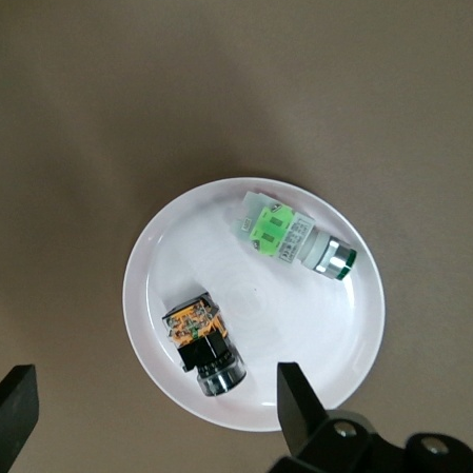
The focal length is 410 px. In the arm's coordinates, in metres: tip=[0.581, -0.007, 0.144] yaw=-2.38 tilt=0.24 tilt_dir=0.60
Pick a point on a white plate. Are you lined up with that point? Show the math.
White plate: pixel (288, 314)
Going straight down, the gripper lands at: (214, 285)
Error right in the image: about 0.054 m
Error up in the image: about -0.020 m
Image right, in the arm's axes = (cos(yaw), sin(yaw)) = (cos(-2.38), sin(-2.38)) = (-0.724, -0.690)
Image up, in the arm's axes = (-sin(yaw), cos(yaw)) = (0.690, -0.724)
Move = error right * image right + error up * image up = 0.054 * (-0.724, -0.690) + (-0.020) * (0.690, -0.724) = (-0.053, -0.023) m
Target = tip + move = (0.581, -0.007) + (-0.053, -0.023) = (0.528, -0.030) m
Length of the move = sqrt((-0.053)^2 + (-0.023)^2) = 0.058 m
Lined up (within 0.02 m)? 0.058 >= 0.02, so no
